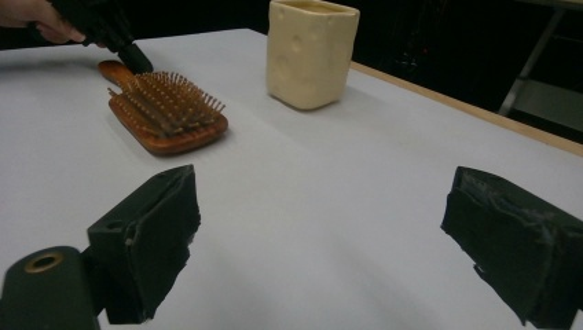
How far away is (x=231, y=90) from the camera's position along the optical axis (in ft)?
1.313

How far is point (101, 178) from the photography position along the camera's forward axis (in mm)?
238

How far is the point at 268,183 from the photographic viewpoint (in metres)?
0.251

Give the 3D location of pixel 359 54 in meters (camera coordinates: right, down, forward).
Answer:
(0.385, -0.619, 1.674)

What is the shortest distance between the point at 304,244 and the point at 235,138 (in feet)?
0.475

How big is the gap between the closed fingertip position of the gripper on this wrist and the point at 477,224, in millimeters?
54

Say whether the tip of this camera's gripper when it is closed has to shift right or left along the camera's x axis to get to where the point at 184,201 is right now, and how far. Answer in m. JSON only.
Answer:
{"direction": "left", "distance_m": 0.039}

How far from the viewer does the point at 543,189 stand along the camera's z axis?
283 mm

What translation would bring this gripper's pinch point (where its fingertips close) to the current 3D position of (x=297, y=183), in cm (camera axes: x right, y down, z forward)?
(-0.3, 1.0, 14.3)

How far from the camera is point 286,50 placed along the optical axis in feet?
1.090

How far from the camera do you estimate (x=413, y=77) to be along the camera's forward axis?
1.803m

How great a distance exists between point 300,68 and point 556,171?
0.290 metres

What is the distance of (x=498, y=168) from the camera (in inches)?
12.01

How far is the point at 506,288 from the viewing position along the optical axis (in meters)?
0.071

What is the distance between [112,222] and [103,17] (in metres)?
0.402

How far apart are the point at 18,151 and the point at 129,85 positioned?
0.109 meters

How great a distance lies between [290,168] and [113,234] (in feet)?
0.704

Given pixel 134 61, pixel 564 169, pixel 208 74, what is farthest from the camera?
pixel 208 74

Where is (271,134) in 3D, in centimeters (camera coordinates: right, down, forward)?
(-2.1, -3.2, 31.8)

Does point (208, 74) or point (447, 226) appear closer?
point (447, 226)

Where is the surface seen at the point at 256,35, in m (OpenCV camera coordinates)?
(-0.075, -0.283, 0.650)

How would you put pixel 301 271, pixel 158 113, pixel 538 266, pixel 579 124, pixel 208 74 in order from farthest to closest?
pixel 579 124
pixel 208 74
pixel 158 113
pixel 301 271
pixel 538 266

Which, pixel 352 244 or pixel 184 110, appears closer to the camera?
pixel 352 244

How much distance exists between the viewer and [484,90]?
149.9 cm

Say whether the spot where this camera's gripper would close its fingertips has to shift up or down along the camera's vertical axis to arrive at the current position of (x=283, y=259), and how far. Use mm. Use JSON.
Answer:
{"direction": "down", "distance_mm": 54}

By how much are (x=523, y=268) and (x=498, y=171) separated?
284 millimetres

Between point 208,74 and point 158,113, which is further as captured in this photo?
point 208,74
